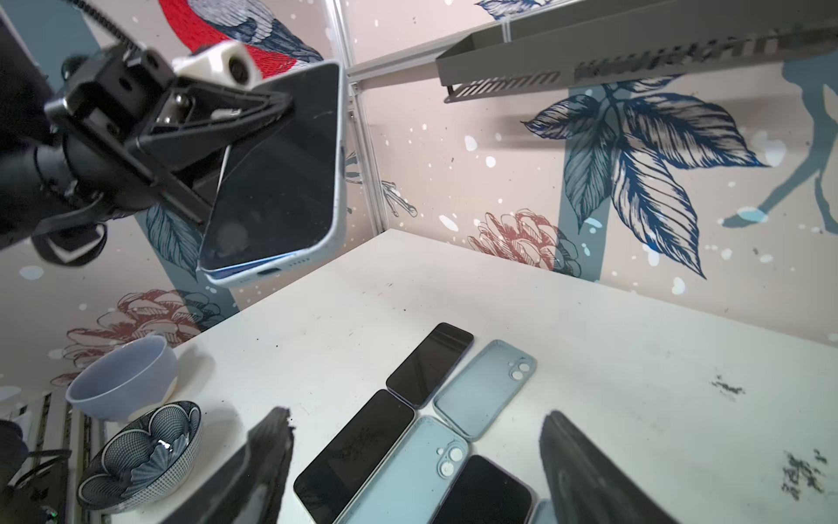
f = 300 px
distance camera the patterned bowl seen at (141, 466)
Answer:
14.2 inches
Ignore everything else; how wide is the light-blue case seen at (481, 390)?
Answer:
2.8 inches
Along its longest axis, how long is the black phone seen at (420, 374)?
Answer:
5.6 inches
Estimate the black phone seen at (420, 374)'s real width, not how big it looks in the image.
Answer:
2.6 inches
